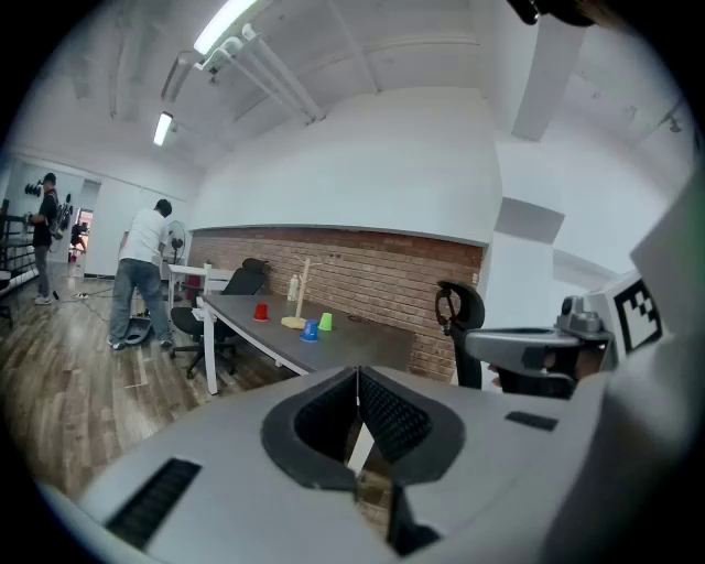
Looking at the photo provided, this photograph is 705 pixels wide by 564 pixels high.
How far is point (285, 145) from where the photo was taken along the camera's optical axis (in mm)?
1667

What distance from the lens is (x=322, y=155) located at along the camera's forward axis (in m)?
1.40

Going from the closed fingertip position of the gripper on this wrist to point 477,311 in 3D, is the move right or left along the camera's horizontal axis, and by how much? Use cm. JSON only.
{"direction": "right", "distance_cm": 32.8}

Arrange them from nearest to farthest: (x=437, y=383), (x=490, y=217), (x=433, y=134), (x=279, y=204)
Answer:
(x=437, y=383) < (x=490, y=217) < (x=433, y=134) < (x=279, y=204)

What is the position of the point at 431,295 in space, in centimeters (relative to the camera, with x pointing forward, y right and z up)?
(108.9, 52.5, -9.5)

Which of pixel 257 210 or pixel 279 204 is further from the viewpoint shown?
pixel 257 210

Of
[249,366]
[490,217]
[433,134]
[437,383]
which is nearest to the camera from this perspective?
[437,383]

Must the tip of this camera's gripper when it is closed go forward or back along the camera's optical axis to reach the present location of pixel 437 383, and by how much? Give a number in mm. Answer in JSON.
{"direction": "back", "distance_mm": 34}

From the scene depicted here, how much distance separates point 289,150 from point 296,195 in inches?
31.41

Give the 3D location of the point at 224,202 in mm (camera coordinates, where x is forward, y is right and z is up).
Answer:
(2201, -2203, 1348)

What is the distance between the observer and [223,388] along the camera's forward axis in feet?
3.21

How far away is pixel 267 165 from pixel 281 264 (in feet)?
4.63

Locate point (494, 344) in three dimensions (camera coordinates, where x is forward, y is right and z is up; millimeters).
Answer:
(115, 121, -54)

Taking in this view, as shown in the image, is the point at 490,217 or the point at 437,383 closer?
the point at 437,383

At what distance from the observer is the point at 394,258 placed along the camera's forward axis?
120.6 cm

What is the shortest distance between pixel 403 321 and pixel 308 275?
922 mm

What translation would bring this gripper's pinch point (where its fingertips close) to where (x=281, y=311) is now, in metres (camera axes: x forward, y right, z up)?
(0.881, -0.476, -0.131)

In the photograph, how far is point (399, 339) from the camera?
90.7 centimetres

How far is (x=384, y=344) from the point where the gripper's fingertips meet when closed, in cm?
74.3

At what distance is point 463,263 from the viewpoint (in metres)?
1.02

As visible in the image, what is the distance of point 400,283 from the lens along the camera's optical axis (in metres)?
1.18

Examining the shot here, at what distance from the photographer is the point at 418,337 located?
110.1cm

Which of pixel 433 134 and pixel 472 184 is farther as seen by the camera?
pixel 433 134

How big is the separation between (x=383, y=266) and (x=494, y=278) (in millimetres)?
736

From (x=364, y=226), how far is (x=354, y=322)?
0.69 meters

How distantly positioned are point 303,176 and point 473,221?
155.2 cm

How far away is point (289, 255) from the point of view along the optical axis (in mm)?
1633
